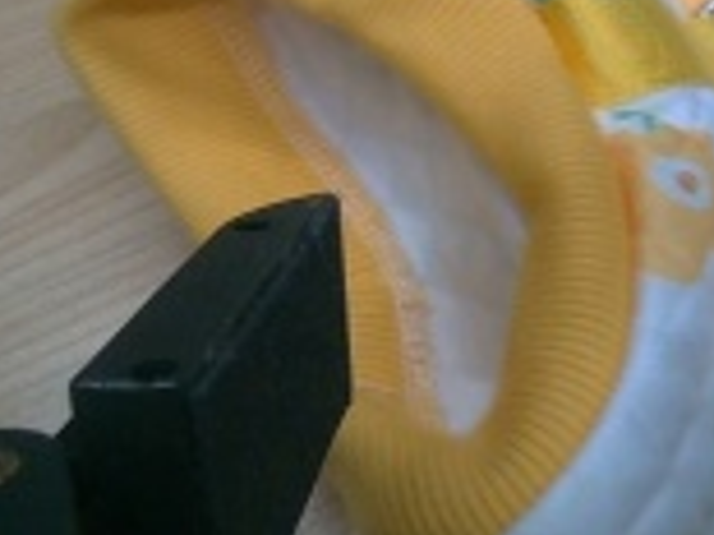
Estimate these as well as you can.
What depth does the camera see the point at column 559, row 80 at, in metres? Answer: approx. 0.138 m
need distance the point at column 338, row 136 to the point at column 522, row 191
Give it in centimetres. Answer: approx. 4.4 cm
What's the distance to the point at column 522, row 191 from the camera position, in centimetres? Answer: approx. 13.5 cm
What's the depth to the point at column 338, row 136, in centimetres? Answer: approx. 16.9 cm
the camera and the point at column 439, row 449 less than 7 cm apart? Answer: no
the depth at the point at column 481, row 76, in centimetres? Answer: approx. 14.1 cm
